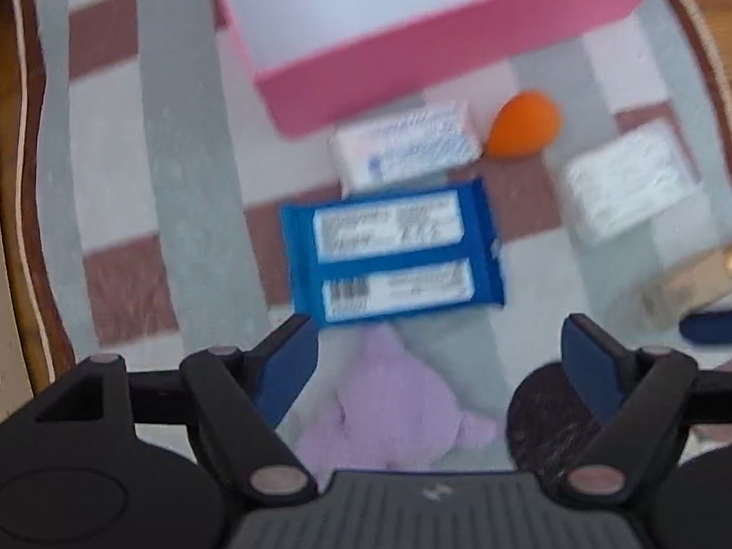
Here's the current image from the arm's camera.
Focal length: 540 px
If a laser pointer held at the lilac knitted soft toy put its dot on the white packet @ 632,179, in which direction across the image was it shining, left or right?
right

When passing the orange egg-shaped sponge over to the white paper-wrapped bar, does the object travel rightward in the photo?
no

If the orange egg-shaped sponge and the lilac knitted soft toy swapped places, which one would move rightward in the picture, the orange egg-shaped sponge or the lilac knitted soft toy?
the lilac knitted soft toy

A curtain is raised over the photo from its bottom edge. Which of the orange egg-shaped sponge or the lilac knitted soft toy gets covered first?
the lilac knitted soft toy

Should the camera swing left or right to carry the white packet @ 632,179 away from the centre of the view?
left

